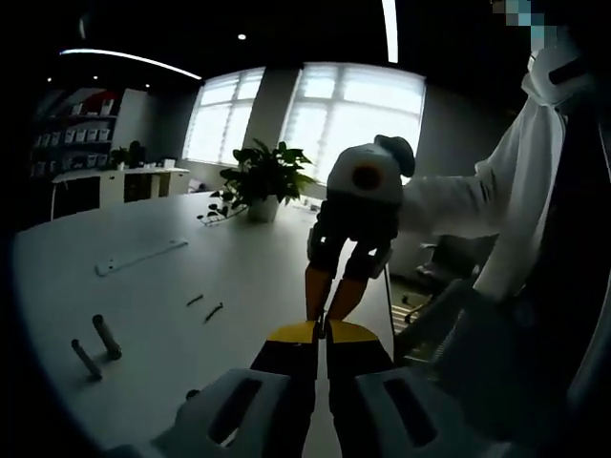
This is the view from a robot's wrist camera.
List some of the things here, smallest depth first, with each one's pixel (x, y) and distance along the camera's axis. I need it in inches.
green potted plant: [263, 177], 30.9 in
black office chair: [451, 260], 73.8 in
white window blind: [334, 108], 91.6 in
white cabinet: [179, 181], 101.7 in
white window blind: [221, 111], 113.9 in

